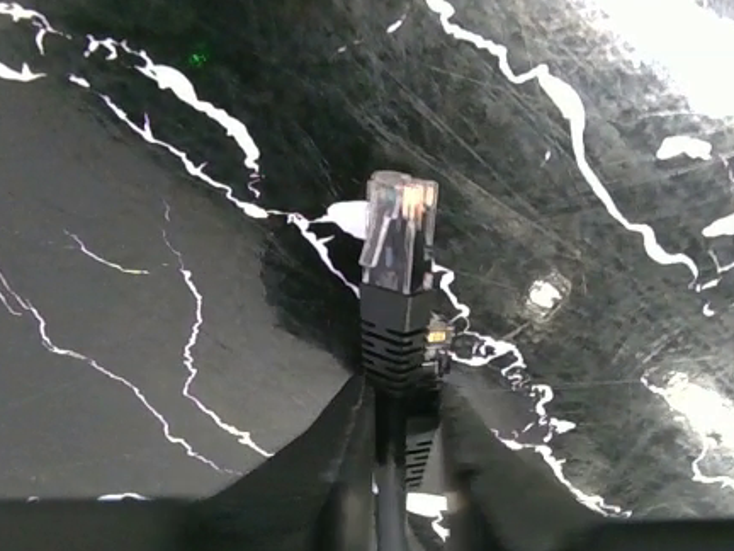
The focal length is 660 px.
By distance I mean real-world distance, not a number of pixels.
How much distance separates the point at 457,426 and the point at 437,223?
1.79 inches

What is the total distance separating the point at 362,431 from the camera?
11.3 centimetres

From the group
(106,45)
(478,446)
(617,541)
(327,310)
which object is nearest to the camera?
(617,541)

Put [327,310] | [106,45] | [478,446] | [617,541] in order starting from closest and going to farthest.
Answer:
[617,541] < [478,446] < [106,45] < [327,310]

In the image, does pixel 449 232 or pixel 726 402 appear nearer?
pixel 449 232

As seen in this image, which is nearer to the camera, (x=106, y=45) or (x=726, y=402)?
(x=106, y=45)

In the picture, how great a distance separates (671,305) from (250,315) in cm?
9.6

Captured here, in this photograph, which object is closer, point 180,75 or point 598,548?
point 598,548

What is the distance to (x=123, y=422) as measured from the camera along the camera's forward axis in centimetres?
16.0

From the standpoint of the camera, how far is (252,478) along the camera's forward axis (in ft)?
0.29

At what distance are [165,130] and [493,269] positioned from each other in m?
0.07

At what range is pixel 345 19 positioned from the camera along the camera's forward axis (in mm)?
120

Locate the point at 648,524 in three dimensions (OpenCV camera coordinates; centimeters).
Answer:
(1.5, 1.3, 3.2)

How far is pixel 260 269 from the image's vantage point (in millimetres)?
142

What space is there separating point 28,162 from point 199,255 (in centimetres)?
3.5

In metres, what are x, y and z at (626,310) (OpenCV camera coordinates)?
(0.060, 0.008, 0.149)

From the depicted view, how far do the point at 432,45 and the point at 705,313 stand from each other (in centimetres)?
8.9

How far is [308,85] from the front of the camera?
125 millimetres

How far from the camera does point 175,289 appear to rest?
0.14 metres

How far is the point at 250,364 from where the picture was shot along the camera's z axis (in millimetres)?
153

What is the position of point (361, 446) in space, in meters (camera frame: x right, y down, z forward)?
(-0.001, 0.028, 0.108)

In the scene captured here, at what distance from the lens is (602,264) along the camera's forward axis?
143 millimetres

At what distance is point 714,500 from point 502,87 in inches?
5.34
